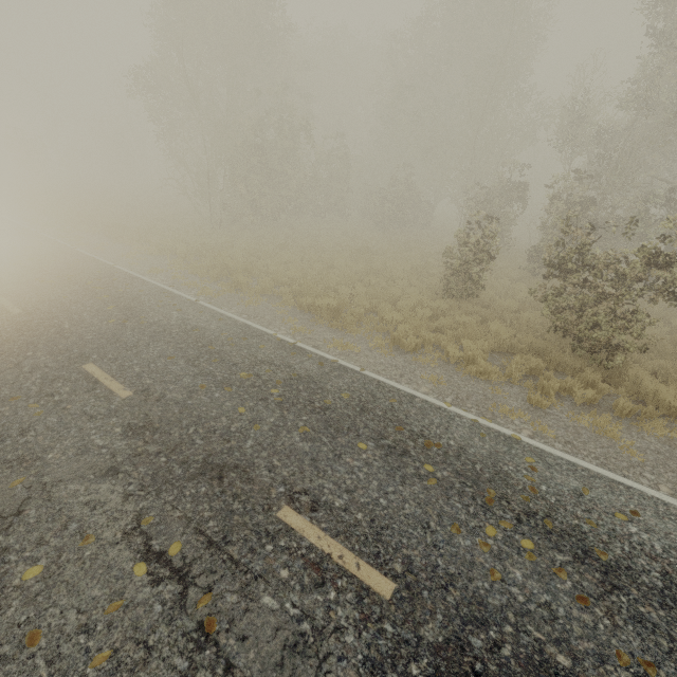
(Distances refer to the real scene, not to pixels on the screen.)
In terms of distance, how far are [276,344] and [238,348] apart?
89 centimetres

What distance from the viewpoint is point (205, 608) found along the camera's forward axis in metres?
3.16

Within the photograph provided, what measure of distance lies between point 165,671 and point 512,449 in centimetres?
518

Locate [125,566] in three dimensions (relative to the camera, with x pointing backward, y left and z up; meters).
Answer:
(-3.42, 2.16, -2.31)

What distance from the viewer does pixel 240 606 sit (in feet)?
10.5

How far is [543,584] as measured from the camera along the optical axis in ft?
11.9

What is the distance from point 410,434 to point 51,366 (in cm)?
667

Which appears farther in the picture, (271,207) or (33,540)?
(271,207)

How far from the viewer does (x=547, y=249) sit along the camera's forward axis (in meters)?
8.67

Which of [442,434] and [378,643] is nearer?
[378,643]

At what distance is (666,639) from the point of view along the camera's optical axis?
10.7ft

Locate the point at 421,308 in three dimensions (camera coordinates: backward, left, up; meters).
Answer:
(-11.09, -2.72, 0.99)

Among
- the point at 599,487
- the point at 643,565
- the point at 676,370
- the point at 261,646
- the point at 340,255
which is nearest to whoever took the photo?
the point at 261,646

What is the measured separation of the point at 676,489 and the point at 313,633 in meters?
5.98

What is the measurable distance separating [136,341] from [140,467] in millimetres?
3815

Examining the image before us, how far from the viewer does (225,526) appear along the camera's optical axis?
3873mm

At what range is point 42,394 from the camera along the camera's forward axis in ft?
18.4

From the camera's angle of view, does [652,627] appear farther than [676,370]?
No

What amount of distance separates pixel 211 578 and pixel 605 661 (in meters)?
3.74

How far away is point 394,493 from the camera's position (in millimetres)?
4477

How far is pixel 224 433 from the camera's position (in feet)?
17.0

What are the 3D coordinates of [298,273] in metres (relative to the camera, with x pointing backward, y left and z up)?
(-13.51, 1.58, 2.60)

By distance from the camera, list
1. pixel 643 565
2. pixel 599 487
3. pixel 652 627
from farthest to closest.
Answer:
pixel 599 487, pixel 643 565, pixel 652 627
